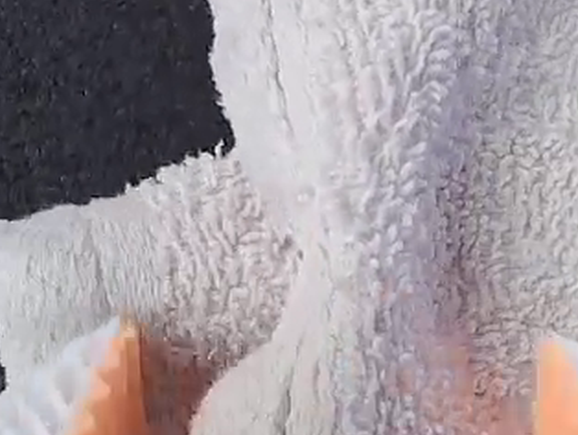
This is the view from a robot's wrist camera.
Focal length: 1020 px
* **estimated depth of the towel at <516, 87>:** 132 mm.
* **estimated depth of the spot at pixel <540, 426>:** 120 mm.
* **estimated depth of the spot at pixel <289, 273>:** 125 mm.
